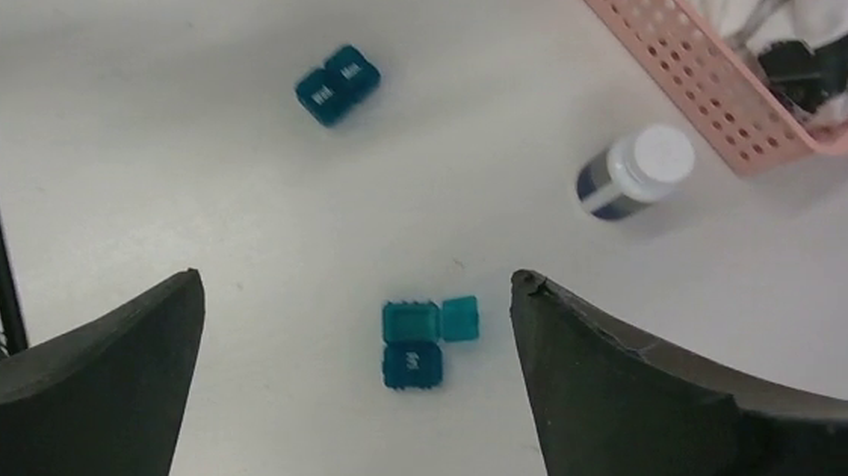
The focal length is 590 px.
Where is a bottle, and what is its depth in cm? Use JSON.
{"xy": [644, 166], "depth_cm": 36.3}
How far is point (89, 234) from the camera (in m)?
0.428
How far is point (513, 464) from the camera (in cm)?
40.1
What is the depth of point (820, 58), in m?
0.375
